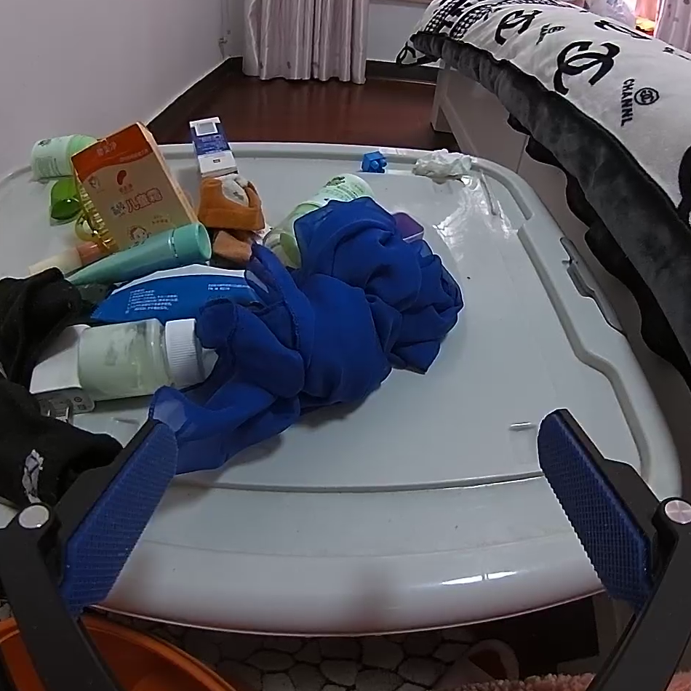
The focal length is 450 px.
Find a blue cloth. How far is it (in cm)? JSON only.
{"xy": [370, 302], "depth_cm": 22.8}
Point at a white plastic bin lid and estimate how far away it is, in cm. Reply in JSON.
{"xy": [402, 509], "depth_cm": 19.8}
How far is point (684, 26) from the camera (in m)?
1.534
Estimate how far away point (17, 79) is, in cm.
60.4
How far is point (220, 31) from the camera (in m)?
1.721
